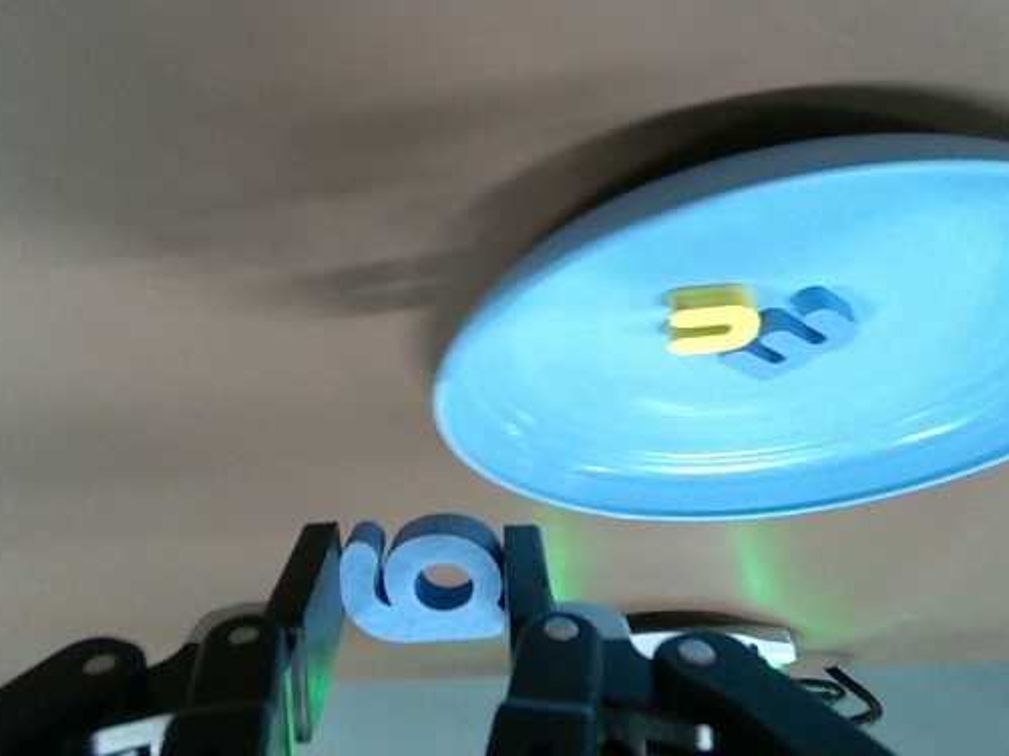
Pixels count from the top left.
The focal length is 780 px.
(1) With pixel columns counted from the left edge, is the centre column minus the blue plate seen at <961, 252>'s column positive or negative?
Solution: Negative.
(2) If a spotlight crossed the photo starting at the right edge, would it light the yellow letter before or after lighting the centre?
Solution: Before.
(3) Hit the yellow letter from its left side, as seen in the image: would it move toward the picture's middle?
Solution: No.
